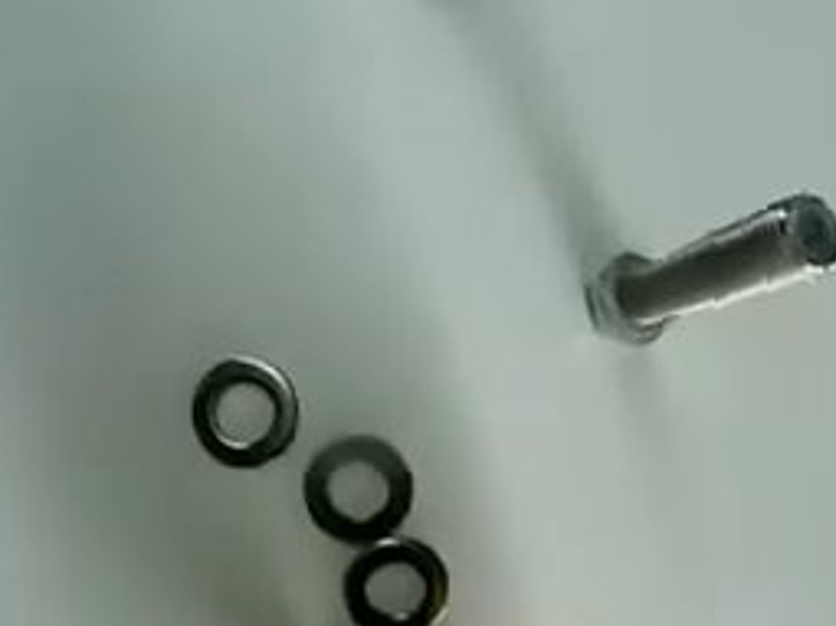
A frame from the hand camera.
In reality, the washer located at (240, 368) is 19 mm wide.
